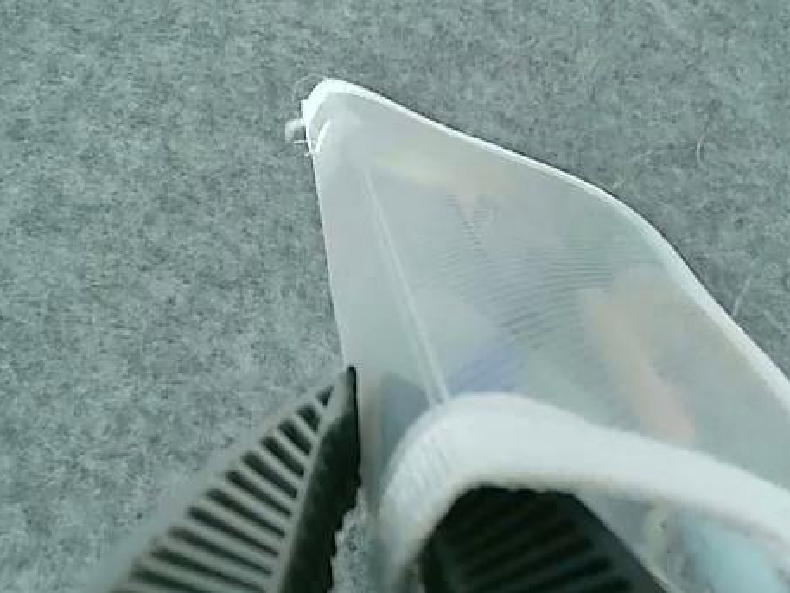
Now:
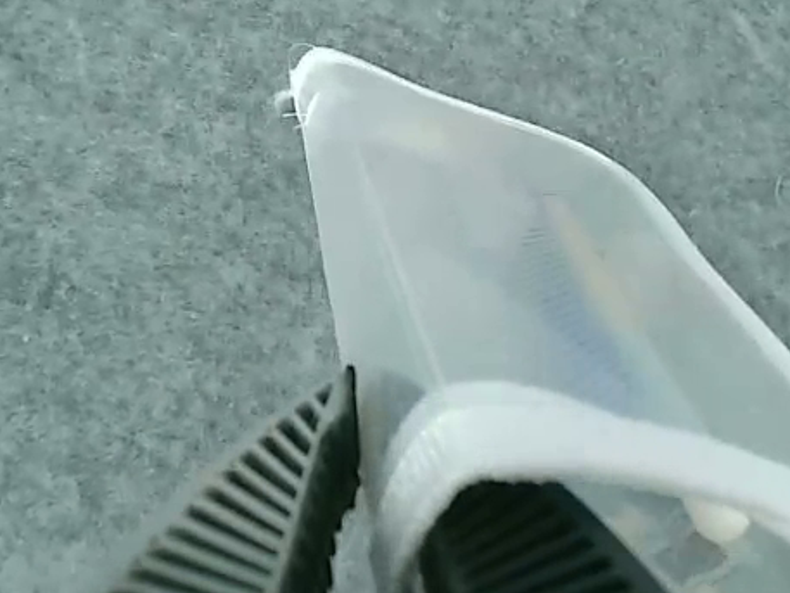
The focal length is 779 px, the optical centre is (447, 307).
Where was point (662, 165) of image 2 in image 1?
[583, 139]
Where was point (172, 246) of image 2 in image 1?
[97, 267]
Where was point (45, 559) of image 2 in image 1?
out of view
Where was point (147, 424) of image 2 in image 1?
[88, 446]
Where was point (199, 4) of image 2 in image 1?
[104, 24]
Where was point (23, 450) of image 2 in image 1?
out of view
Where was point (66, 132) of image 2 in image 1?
out of view
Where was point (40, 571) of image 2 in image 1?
out of view
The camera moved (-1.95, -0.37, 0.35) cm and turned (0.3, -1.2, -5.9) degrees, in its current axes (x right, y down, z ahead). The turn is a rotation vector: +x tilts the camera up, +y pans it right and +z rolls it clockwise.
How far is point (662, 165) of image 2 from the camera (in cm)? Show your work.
Match in image 1: (583, 139)
Lens distortion: small
Corrected for the turn = (583, 139) rotated by (-0.3, 1.2, 5.9) degrees = (616, 158)
Parallax in x = 616 - 662 = -46 px
Pixels from centre = 616 - 447 = 169 px
Depth = (focal length * move right - pixels from centre * move ahead) / parallax = (779 * (-1.95) - 169 * 0.35) / (-46) = (-1519.05 - 59.15) / (-46) = -1578.2 / (-46) = 34.3 cm
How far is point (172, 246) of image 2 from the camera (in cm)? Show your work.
Match in image 1: (97, 267)
Lens distortion: small
Corrected for the turn = (97, 267) rotated by (-0.3, 1.2, 5.9) degrees = (122, 237)
Parallax in x = 122 - 172 = -50 px
Pixels from centre = 122 - 447 = -325 px
Depth = (focal length * move right - pixels from centre * move ahead) / parallax = (779 * (-1.95) - (-325) * 0.35) / (-50) = (-1519.05 - (-113.75)) / (-50) = -1405.3 / (-50) = 28.1 cm
